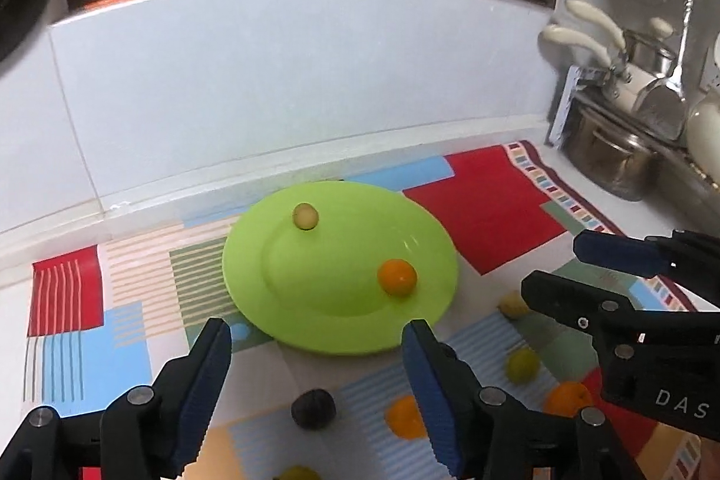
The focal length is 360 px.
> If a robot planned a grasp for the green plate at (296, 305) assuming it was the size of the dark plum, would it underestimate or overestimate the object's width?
Underestimate
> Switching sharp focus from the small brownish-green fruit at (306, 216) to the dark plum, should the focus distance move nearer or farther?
Nearer
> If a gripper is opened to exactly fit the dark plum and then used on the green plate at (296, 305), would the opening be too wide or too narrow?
Too narrow
